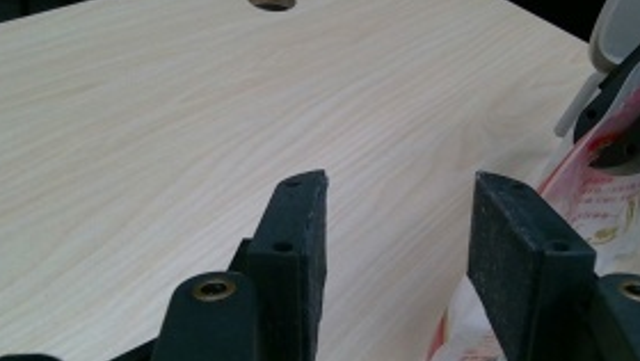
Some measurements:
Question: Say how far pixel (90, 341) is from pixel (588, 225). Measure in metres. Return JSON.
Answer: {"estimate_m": 0.242}

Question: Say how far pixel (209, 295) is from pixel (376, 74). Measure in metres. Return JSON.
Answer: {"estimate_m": 0.405}

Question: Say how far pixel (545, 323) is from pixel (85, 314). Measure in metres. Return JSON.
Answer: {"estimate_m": 0.257}

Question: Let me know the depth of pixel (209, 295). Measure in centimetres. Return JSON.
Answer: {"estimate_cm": 7.4}

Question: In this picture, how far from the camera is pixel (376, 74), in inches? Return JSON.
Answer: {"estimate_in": 18.0}

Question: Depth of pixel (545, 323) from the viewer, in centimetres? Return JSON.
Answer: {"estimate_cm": 7.7}

